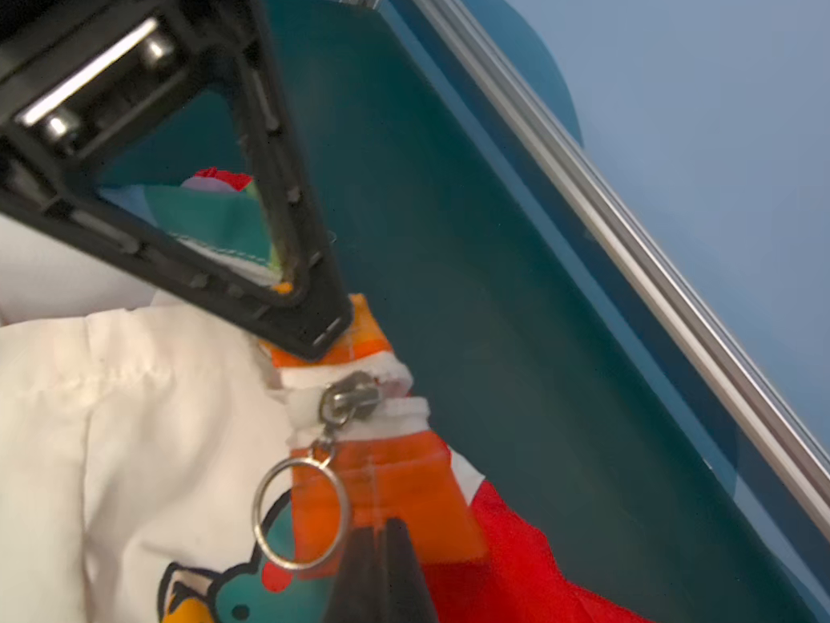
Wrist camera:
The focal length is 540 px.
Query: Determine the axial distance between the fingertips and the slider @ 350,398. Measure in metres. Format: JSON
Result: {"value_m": 0.033}
